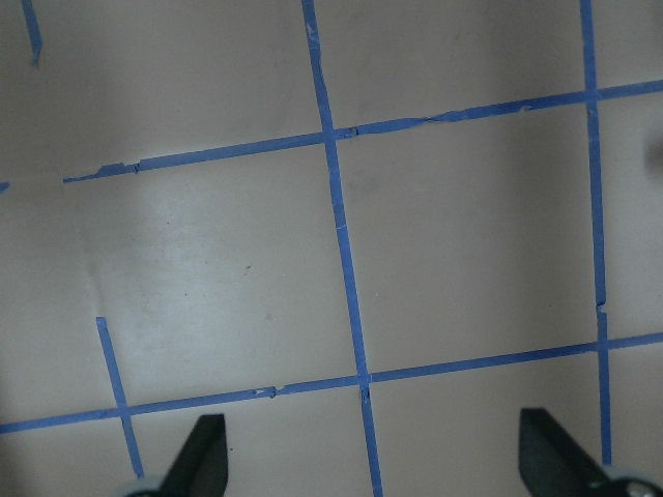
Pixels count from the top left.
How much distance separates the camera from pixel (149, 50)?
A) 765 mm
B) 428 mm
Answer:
B
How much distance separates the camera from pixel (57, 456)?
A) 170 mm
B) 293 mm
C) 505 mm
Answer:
C
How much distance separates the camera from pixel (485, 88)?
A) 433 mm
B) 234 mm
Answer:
A
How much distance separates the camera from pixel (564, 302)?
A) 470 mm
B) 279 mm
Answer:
A
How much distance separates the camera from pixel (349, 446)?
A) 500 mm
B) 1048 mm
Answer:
A
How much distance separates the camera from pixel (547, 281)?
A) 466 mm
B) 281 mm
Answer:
A
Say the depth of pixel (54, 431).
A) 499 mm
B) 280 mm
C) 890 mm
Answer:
A
